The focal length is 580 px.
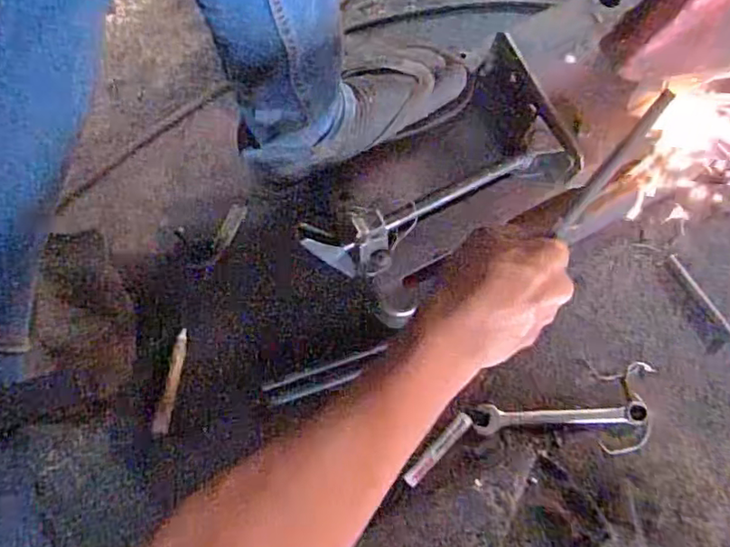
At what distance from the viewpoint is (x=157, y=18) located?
788 mm

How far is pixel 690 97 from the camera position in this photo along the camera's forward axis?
2.240 ft

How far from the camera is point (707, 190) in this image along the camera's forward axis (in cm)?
71.4

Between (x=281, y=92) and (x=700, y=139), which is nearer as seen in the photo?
(x=281, y=92)

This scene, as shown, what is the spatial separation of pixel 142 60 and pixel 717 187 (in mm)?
753

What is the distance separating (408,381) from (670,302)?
0.490 m

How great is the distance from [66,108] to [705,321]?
27.26 inches

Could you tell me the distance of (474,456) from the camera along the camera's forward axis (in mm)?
642

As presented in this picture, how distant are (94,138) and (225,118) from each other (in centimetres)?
16.5

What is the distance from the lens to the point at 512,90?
0.639m

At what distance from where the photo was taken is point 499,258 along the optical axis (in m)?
0.374

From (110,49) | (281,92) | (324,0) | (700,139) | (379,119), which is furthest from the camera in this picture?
(110,49)

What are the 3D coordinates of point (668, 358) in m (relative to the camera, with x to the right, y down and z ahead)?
(0.355, 0.100, 0.680)

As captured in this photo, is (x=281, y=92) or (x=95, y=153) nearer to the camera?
(x=281, y=92)

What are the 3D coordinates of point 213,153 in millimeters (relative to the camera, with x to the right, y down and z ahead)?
(-193, -153, 740)

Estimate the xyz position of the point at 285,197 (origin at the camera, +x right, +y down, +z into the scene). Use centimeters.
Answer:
(-9.9, -9.4, 71.7)

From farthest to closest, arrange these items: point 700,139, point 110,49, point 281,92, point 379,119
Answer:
point 110,49, point 700,139, point 379,119, point 281,92

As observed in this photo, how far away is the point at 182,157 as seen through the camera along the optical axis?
73.8cm

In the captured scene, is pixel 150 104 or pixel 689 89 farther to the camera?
pixel 150 104

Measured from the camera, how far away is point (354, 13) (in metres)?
0.790

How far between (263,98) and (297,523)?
36.2 centimetres

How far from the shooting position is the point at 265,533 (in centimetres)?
28.9

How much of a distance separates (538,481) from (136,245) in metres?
0.539
